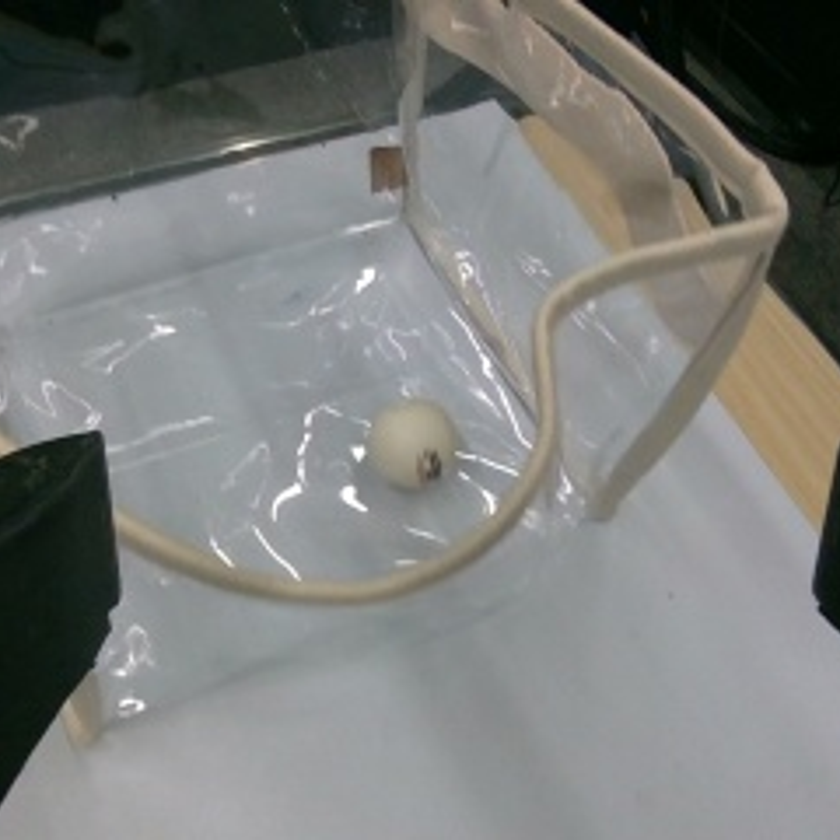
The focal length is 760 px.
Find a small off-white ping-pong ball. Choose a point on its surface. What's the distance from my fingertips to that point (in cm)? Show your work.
Where the fingertips would meet: at (461, 477), depth ≈ 11.2 cm
Small off-white ping-pong ball: at (411, 439), depth ≈ 34.6 cm
Forward = object depth - fingertip depth = 34.6 - 11.2 = 23.4 cm
Right of the fingertips ≈ -0.4 cm
Down from the fingertips ≈ 0.0 cm
Straight-line distance = √(forward² + right² + down²) = √(23.4² + (-0.4)² + 0.0²) = 23.4 cm
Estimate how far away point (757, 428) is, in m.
0.40
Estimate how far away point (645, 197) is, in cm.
23.1
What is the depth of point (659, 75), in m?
0.19
